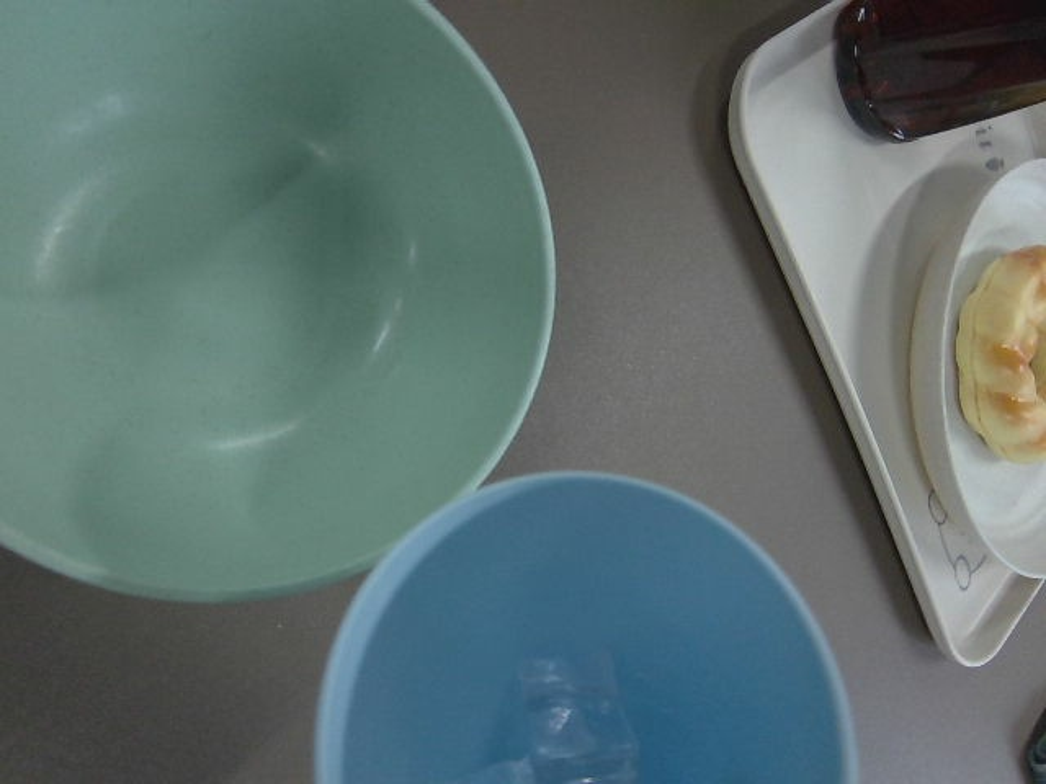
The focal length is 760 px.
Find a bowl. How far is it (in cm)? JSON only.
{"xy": [549, 564], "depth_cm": 14.9}
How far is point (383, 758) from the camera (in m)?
0.131
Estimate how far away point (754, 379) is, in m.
0.296
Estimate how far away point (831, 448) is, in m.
0.320
